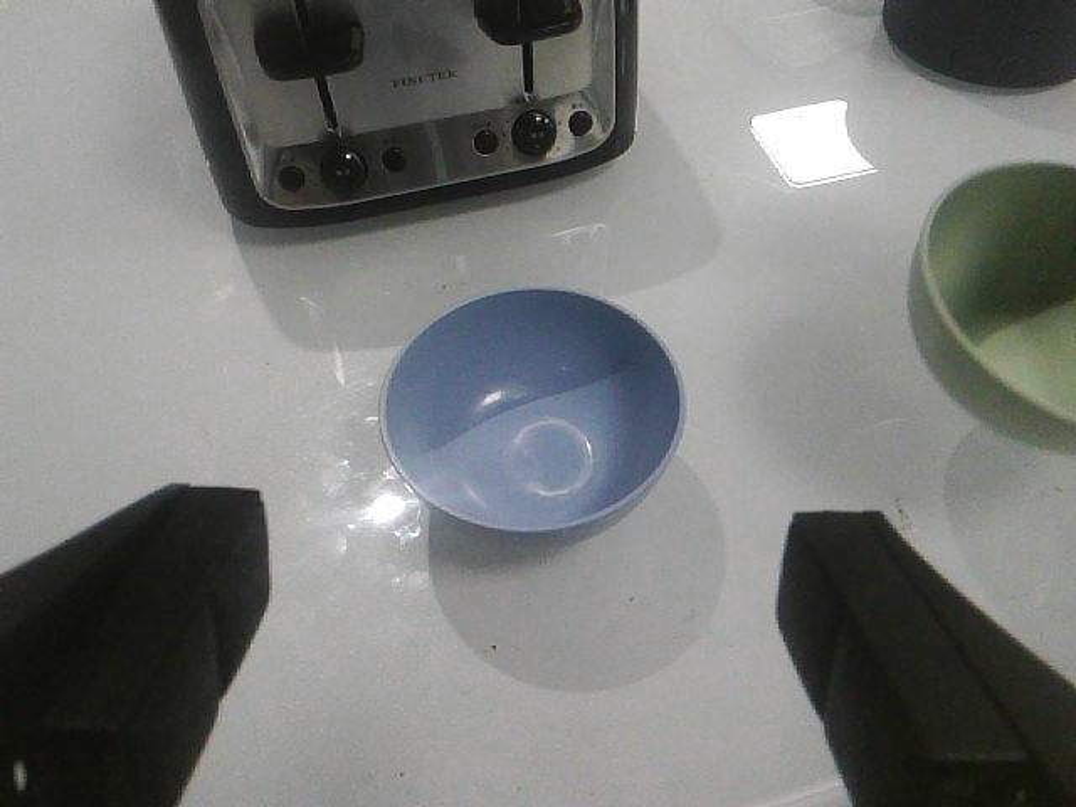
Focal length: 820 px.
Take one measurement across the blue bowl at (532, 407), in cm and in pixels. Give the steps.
Actual size ~ 13.3 cm
Edges: (382, 411), (681, 411)
Size in pixels = 681 - 382 = 299 px
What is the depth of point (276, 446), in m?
0.424
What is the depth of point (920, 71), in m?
0.609
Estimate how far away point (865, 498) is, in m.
0.389
